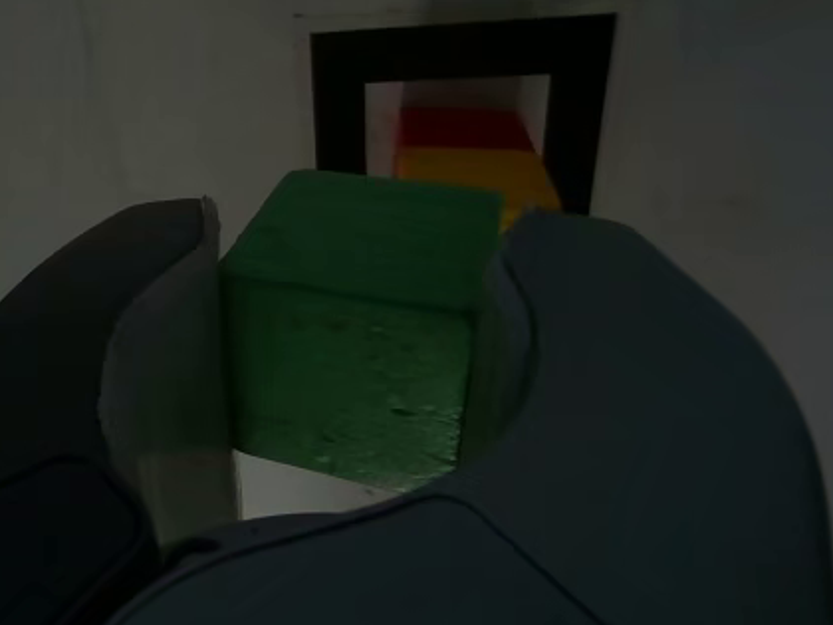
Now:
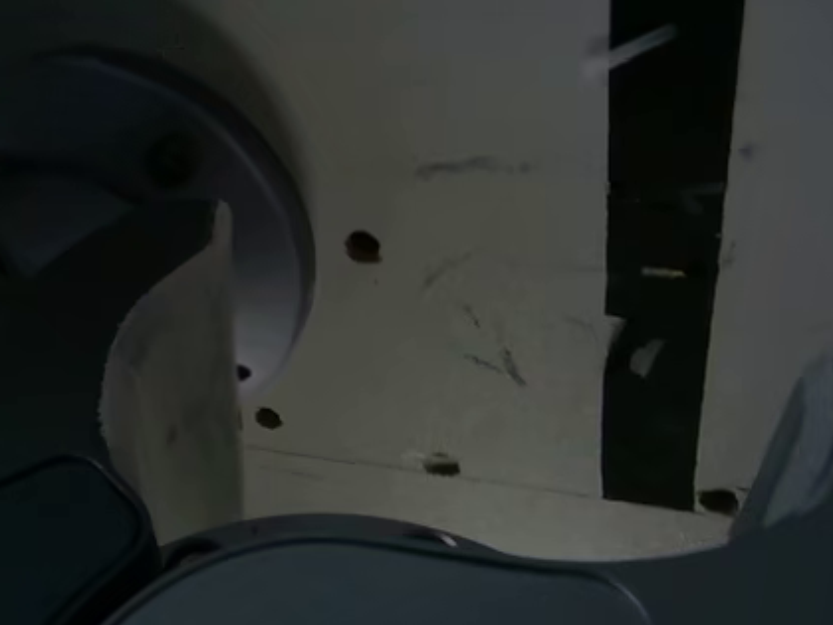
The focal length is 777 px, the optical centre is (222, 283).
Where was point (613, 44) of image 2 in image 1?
out of view
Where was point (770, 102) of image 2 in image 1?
out of view
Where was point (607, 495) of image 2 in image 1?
out of view
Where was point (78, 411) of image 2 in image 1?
on the gripper
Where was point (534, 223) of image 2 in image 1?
out of view
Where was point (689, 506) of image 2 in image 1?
out of view
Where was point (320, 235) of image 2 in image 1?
out of view
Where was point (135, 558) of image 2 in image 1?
on the gripper
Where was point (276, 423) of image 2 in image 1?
out of view
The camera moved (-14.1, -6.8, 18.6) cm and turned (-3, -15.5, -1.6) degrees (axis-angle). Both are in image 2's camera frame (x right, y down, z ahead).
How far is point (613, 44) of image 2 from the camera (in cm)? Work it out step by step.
In image 1: out of view, so can't triangulate
Estimated depth: about 14.0 cm
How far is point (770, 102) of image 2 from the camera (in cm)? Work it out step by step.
In image 1: out of view, so can't triangulate
Estimated depth: about 13.4 cm
